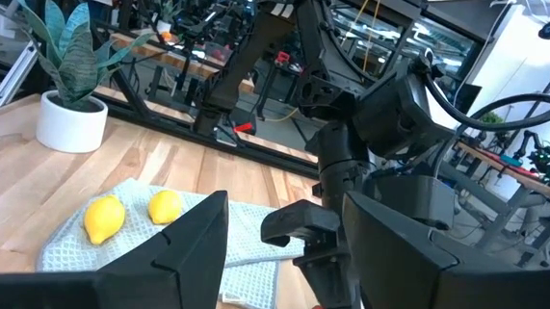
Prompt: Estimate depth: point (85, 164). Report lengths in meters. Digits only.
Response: 0.492

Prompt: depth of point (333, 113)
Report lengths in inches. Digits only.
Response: 12.7

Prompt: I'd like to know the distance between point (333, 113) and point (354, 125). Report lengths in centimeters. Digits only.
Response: 3.6

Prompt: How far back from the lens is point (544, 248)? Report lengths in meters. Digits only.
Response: 3.183

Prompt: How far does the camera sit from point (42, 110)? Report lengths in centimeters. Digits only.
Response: 48.1

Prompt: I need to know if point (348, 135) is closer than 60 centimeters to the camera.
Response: Yes.

